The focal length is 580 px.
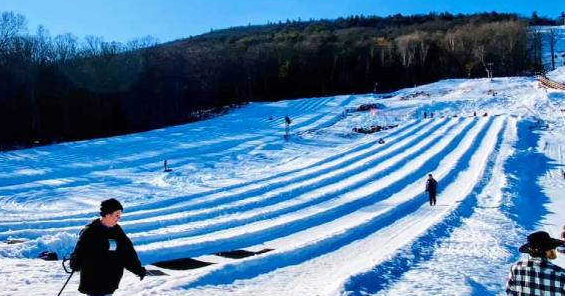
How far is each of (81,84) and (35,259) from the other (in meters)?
51.2

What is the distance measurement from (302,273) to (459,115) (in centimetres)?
4554

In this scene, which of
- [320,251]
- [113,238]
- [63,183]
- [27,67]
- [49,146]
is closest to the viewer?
[113,238]

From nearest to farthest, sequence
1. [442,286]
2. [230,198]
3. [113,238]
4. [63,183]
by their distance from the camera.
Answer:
1. [113,238]
2. [442,286]
3. [230,198]
4. [63,183]

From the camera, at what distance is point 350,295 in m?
11.1

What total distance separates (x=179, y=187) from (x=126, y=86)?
4168cm

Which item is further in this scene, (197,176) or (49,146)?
(49,146)

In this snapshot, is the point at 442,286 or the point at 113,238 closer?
the point at 113,238

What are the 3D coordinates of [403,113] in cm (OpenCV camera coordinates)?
(1153, -332, 5966)

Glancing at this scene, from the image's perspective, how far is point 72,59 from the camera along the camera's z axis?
61.7 meters

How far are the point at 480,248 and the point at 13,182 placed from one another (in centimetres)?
2102

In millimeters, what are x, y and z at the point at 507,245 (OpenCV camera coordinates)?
(6360, 2855, 17736)

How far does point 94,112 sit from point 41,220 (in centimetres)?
4601

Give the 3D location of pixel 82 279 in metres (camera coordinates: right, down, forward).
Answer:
(-1.96, 1.29, 5.37)

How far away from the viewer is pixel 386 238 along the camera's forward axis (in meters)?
17.8

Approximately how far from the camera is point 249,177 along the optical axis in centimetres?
2911

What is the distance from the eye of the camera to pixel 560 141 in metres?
41.6

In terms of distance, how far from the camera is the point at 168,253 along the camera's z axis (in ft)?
45.9

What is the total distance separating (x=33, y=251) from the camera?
12872 mm

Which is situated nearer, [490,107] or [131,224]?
[131,224]

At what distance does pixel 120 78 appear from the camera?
6446cm

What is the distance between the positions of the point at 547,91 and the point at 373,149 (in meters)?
32.5

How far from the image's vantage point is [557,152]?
1508 inches
